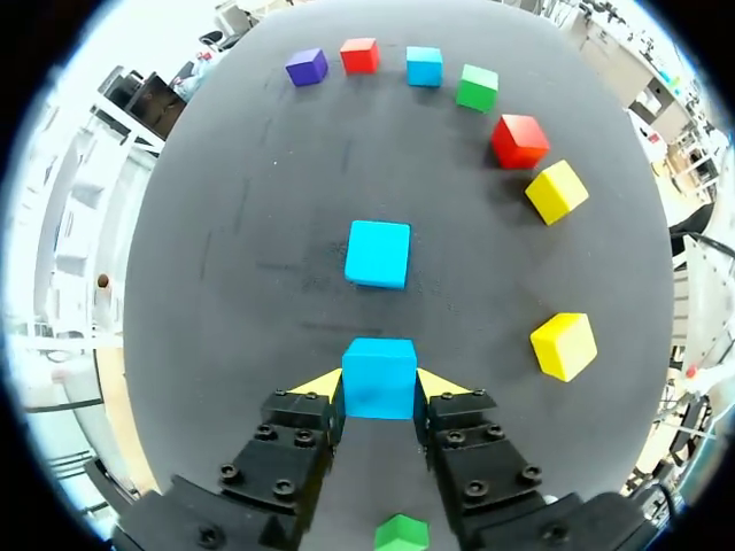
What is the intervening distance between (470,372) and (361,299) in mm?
83

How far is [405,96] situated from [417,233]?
0.13 metres

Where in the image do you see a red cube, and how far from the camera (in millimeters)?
(519, 140), 120 millimeters

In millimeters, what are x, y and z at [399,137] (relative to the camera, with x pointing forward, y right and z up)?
(160, 16, 109)

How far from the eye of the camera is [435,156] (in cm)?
15.5

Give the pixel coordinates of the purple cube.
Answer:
[304, 66]

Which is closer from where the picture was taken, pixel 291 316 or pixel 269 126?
pixel 291 316

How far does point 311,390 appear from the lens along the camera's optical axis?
0.274 ft

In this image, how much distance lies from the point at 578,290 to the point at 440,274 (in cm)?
10.9

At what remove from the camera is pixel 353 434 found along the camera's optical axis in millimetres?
139

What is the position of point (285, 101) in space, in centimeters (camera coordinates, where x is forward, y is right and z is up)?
(18.0, -9.3, 18.0)

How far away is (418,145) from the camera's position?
6.21 inches

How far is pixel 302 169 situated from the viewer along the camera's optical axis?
0.17m

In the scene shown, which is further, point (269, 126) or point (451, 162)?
point (269, 126)

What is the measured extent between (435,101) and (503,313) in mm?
180

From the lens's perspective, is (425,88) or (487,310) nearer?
(487,310)

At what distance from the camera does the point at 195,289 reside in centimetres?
16.5

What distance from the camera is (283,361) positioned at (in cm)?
15.0

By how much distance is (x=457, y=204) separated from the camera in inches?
5.89
